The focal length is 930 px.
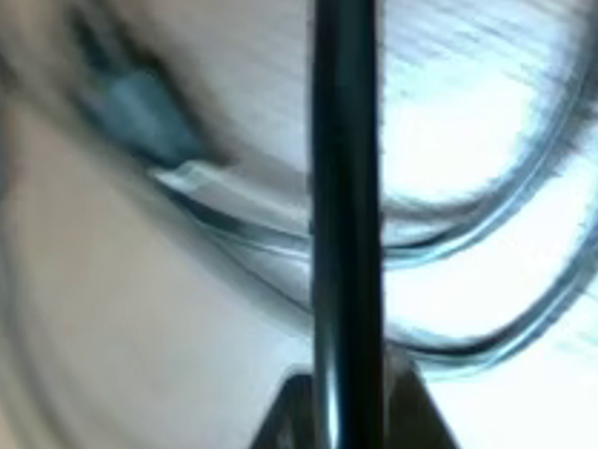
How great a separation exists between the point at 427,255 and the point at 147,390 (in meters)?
0.092

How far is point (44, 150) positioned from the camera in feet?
0.730

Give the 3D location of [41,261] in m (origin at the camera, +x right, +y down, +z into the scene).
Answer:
(-0.065, 0.009, 0.239)

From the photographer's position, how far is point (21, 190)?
233mm

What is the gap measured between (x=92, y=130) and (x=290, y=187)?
53 millimetres

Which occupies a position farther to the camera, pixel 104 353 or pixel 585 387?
pixel 104 353

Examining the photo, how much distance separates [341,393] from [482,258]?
89mm

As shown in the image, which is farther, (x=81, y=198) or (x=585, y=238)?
(x=81, y=198)

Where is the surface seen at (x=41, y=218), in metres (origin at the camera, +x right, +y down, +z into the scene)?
(-0.063, -0.002, 0.233)

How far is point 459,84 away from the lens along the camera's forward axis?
0.156 meters

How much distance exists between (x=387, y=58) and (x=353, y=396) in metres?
0.091

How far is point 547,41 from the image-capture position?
0.474 ft

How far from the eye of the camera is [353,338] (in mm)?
85

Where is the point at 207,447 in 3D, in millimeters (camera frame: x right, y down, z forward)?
(-21, 52, 229)

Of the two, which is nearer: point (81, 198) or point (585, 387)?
point (585, 387)

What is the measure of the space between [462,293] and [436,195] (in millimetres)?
19

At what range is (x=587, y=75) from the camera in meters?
0.143

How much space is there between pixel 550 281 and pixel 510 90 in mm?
34

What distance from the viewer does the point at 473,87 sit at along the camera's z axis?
0.155 meters

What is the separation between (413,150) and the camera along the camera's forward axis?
0.545 feet

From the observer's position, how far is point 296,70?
6.84 inches
